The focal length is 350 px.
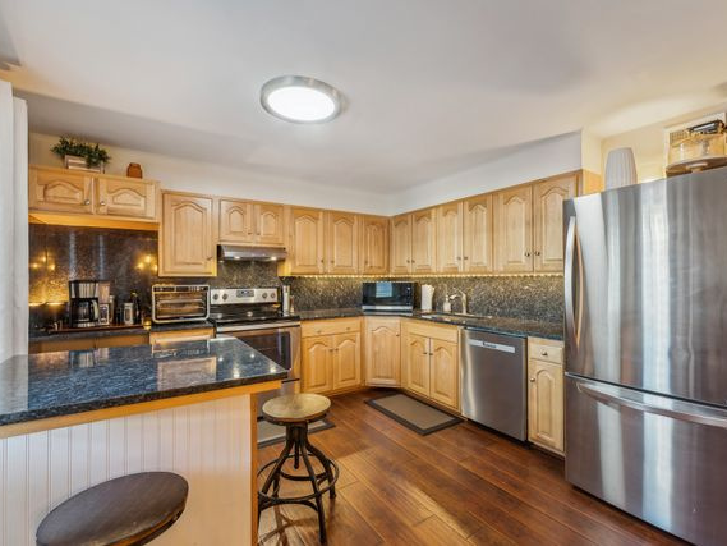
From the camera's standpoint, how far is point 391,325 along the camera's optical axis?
156 inches

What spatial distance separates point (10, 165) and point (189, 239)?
1.54m

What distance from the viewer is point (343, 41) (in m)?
1.67

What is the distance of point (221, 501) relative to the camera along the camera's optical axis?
1371mm

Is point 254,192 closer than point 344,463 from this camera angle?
No

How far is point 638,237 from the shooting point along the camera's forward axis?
1.79 meters

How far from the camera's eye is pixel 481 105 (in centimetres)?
226

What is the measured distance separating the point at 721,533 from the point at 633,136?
8.26 ft

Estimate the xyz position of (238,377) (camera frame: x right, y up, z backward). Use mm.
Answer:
(-465, -393, -1310)

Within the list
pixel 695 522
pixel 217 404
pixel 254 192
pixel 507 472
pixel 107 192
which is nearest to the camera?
pixel 217 404

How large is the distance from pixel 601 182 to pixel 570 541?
252 centimetres

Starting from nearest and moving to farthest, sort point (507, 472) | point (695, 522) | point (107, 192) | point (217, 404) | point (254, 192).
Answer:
1. point (217, 404)
2. point (695, 522)
3. point (507, 472)
4. point (107, 192)
5. point (254, 192)

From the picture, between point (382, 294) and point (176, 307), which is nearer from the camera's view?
point (176, 307)

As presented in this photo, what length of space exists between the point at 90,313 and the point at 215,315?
0.99 metres

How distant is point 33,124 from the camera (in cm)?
268

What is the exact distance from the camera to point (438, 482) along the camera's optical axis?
222 centimetres

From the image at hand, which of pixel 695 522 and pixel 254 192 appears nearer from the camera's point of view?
pixel 695 522

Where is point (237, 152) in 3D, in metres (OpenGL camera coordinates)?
(-1.16, 1.11, -3.22)

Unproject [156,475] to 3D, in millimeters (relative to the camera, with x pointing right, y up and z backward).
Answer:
(-701, -687, -1202)

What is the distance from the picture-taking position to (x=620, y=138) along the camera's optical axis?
8.68ft

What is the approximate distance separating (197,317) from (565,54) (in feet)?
11.1

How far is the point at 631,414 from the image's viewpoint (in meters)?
1.81

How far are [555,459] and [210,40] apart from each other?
3.37m
